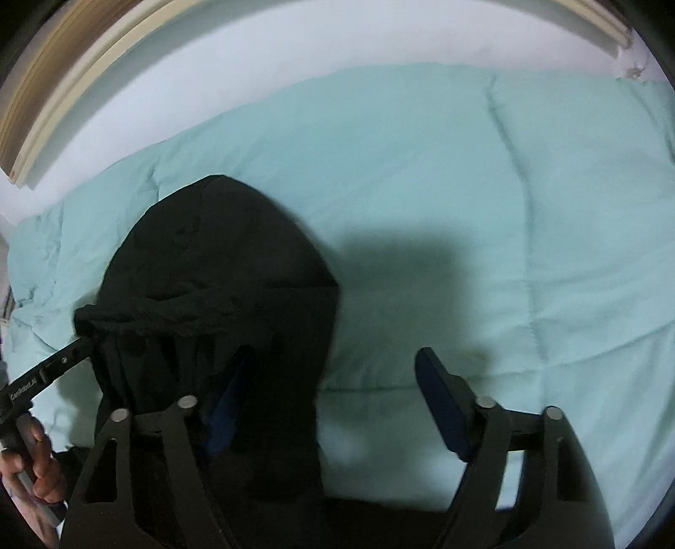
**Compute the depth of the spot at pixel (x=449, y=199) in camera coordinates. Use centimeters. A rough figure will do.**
20cm

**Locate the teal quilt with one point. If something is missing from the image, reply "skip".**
(x=485, y=211)

